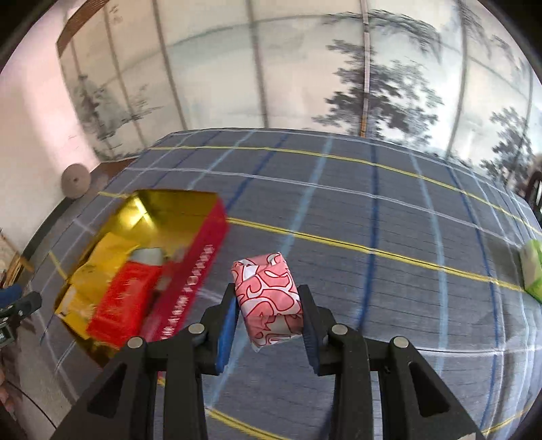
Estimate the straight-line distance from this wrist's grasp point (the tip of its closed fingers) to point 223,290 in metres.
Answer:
0.101

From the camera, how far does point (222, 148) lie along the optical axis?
460mm

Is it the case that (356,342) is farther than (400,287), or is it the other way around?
(400,287)

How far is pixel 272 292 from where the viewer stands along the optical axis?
0.343ft

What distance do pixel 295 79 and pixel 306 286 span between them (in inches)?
37.92

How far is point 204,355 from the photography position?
0.064 m

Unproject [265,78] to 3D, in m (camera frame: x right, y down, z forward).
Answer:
(-0.008, -0.736, 0.780)

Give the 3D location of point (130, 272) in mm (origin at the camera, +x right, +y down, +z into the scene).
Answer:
(-146, 41, 186)

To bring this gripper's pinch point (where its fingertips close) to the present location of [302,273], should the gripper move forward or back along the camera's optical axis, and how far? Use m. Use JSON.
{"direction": "forward", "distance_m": 0.090}

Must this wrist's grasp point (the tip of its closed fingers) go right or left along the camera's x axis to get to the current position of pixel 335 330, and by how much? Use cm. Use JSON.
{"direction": "right", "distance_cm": 2.6}

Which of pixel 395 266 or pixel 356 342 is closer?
pixel 356 342

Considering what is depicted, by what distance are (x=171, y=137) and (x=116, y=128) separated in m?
1.219

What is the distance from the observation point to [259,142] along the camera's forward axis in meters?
0.457

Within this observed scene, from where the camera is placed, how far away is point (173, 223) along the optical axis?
0.293 metres

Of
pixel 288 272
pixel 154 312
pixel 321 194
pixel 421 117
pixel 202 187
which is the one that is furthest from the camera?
pixel 421 117

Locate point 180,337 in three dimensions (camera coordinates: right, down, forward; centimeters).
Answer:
(-3.3, 3.9, 6.7)

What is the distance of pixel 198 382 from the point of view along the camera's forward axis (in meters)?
0.051

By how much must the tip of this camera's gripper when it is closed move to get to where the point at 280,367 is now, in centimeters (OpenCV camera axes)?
(1.1, 8.0, 2.7)

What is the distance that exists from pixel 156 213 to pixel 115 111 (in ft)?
5.076

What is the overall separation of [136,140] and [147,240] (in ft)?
4.920

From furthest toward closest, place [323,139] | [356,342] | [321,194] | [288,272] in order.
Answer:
[323,139] → [321,194] → [288,272] → [356,342]

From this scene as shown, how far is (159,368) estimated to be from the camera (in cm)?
6.0

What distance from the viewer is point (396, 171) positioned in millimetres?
334

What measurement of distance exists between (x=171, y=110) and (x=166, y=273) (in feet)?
4.025

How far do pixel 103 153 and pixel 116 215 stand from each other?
1987 millimetres

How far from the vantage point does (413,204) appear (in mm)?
271
